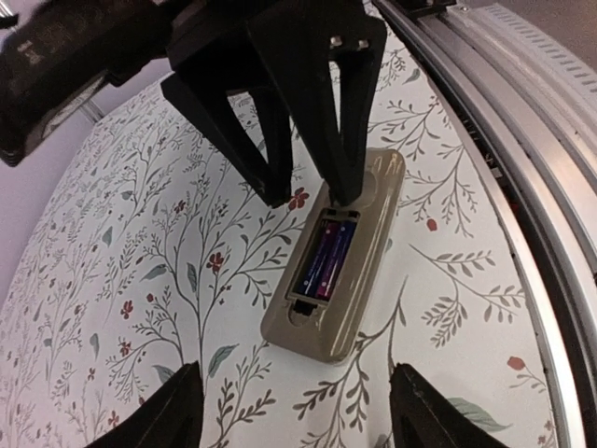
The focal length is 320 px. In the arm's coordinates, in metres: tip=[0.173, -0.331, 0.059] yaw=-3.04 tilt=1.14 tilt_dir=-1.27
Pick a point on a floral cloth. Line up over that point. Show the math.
Floral cloth: at (156, 256)
Where the gripper would land: (345, 394)
Error right in the picture ≈ -0.158 m
Error up in the picture ≈ 0.116 m
Picture right, in the arm's axes = (cos(yaw), sin(yaw)) = (cos(-3.04), sin(-3.04)) = (-0.995, -0.101)
Picture up, in the arm's axes = (-sin(yaw), cos(yaw)) = (0.101, -0.995)
Move = error right · picture right + error up · picture up = -0.158 · (-0.995, -0.101) + 0.116 · (0.101, -0.995) = (0.169, -0.099) m
Target = tip + move = (0.173, -0.331) + (0.169, -0.099) = (0.342, -0.430) m
Distance to move = √(0.169² + (-0.099)²) = 0.196 m
Lined up before the move (within 0.02 m)? 0.196 ≥ 0.02, so no
